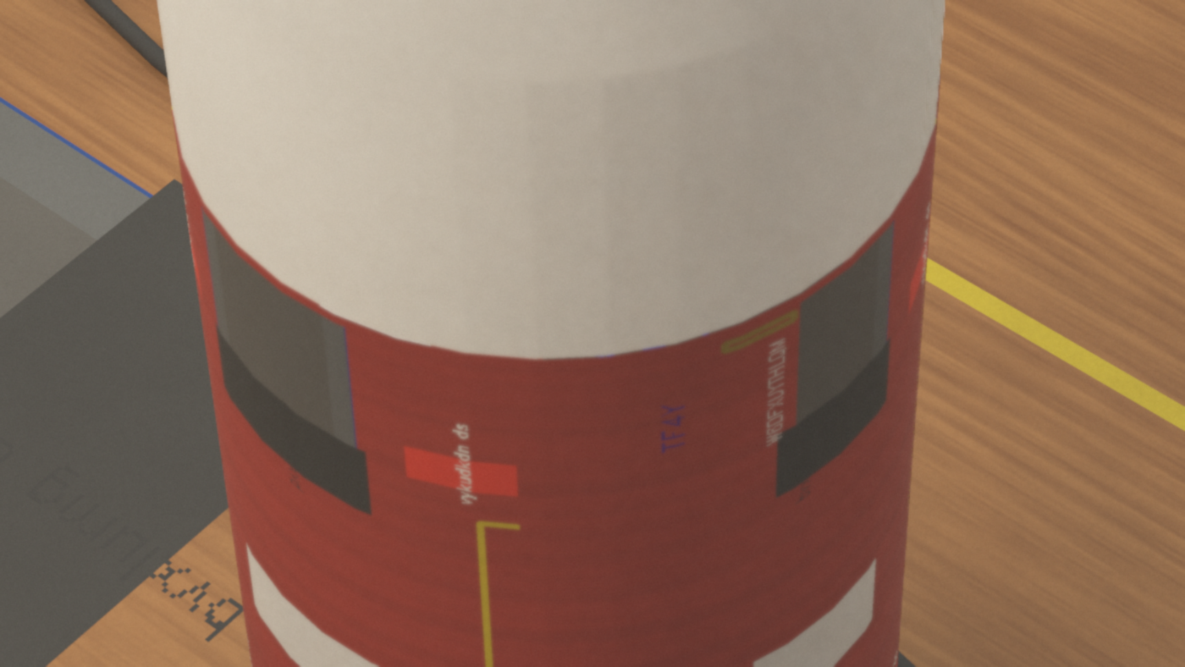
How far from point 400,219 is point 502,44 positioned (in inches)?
0.97

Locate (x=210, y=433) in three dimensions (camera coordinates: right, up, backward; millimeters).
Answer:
(-55, -14, -537)

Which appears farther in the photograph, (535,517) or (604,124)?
(535,517)

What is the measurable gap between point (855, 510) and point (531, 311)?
0.195 feet

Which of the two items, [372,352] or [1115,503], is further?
[1115,503]

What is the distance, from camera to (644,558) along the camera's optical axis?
370 millimetres

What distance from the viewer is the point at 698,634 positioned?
1.255 ft

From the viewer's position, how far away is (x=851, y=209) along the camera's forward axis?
1.146ft

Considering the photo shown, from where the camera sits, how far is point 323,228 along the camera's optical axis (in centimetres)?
34.2

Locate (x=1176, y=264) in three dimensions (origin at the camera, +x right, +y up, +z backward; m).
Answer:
(0.087, 0.010, -0.556)

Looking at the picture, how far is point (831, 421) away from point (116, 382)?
19.7 centimetres

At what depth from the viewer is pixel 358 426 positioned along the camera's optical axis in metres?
0.362

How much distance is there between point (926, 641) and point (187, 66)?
196 millimetres

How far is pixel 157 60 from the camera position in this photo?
58.5cm

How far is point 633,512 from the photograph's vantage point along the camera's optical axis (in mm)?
365

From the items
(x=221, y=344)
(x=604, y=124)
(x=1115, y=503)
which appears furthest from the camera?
(x=1115, y=503)

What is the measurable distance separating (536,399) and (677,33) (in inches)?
1.83

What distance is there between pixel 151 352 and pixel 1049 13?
6.03 inches

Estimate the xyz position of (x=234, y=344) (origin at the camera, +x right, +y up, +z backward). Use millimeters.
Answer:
(-36, -1, -372)

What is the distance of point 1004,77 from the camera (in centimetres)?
58.3

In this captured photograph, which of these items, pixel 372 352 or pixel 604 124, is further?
pixel 372 352

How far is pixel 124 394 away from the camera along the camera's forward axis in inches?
21.37

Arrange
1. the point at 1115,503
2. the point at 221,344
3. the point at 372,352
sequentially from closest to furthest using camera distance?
the point at 372,352 → the point at 221,344 → the point at 1115,503
